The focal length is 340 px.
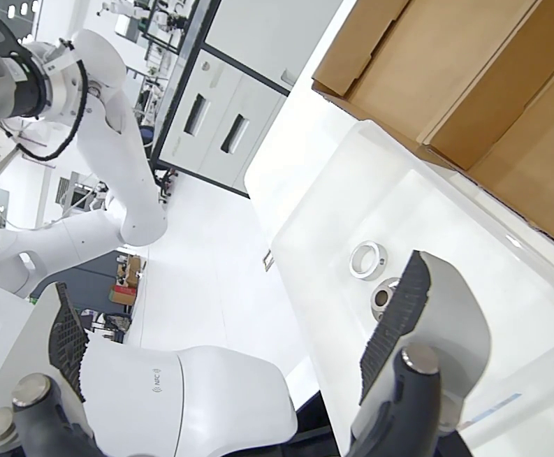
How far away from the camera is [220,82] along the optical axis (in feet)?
3.191

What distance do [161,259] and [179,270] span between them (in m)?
0.792

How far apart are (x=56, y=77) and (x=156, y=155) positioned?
2.337ft

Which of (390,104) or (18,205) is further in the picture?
(18,205)

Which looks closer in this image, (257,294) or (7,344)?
(7,344)

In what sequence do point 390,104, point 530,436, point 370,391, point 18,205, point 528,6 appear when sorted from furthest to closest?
point 18,205 > point 390,104 > point 528,6 > point 530,436 > point 370,391

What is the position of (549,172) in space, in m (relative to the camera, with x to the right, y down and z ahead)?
(0.230, -0.047, 0.298)

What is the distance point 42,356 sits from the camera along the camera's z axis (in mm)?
81

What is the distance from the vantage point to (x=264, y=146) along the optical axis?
89.1cm

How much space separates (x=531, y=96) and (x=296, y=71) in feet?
2.695

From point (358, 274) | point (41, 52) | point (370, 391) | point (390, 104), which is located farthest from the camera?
point (390, 104)

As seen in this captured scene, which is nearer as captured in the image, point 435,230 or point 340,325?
point 435,230

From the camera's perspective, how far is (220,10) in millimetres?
918

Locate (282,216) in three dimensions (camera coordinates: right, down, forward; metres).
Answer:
(0.003, -0.024, 0.691)

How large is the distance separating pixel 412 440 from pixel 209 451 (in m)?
0.452

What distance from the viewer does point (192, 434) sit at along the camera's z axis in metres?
0.414

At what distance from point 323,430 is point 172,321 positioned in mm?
2820

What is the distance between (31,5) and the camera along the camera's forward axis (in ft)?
17.152

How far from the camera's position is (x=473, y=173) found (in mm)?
358

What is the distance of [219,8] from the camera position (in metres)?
0.916

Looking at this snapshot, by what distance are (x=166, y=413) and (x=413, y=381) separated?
0.444 m

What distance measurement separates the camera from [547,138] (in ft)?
1.017

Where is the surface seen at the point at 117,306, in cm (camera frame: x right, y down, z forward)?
(-210.7, 100.0, 409.3)
